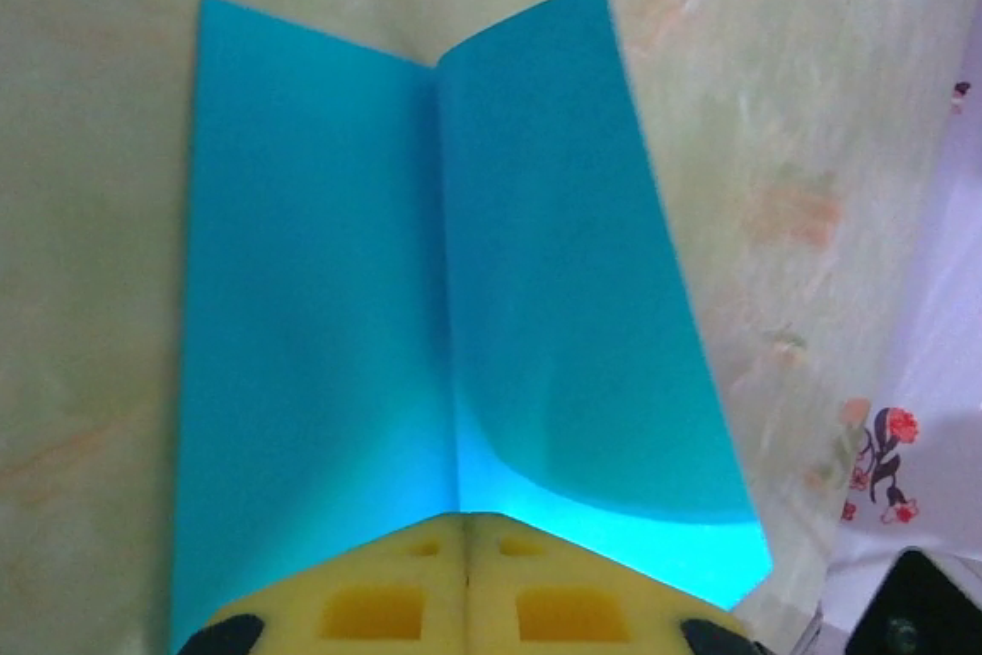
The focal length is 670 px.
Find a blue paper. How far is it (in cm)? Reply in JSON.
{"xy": [439, 323], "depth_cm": 10.9}
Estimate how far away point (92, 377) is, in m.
0.07
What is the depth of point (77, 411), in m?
0.07
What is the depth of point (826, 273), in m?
0.33
